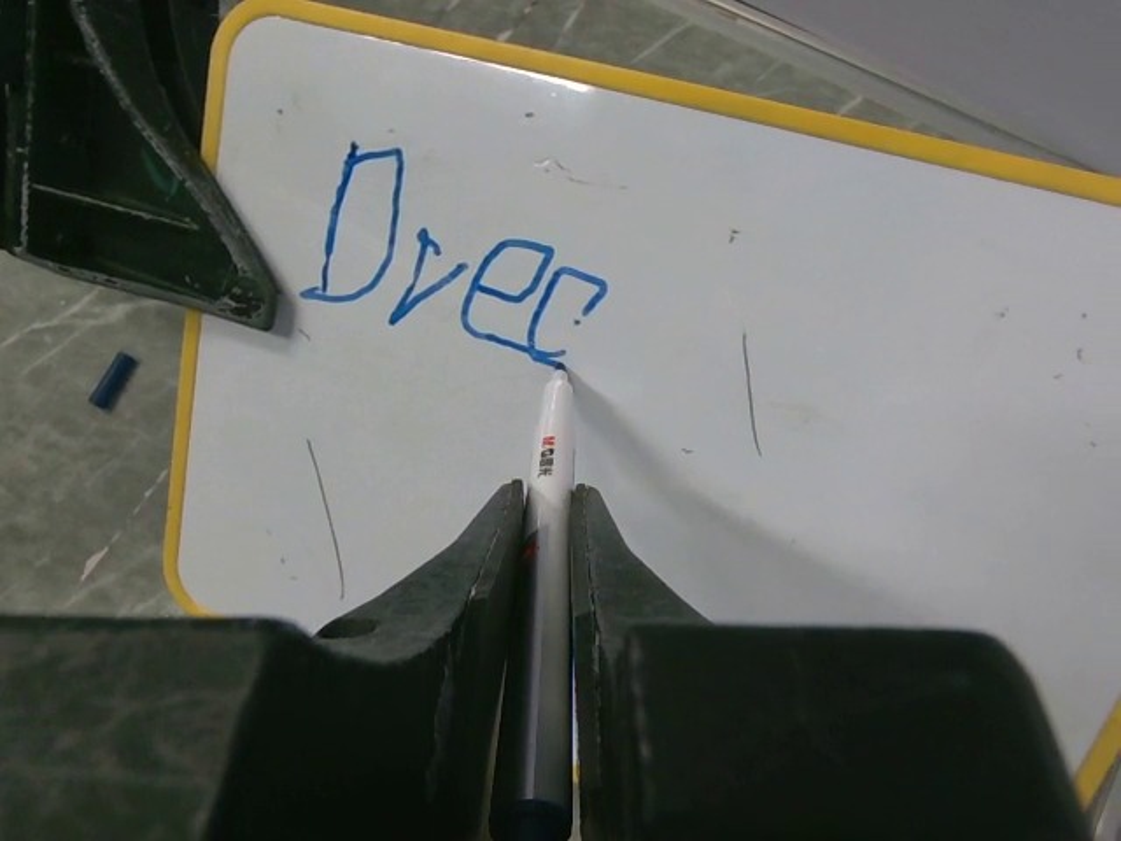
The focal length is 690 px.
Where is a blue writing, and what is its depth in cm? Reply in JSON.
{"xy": [321, 293], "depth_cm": 20.8}
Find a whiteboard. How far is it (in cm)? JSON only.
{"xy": [465, 219], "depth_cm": 19.4}
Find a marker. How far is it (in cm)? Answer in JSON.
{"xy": [531, 796], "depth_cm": 7.6}
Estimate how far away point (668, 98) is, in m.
0.176
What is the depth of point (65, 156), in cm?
20.8
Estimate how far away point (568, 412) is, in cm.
17.7
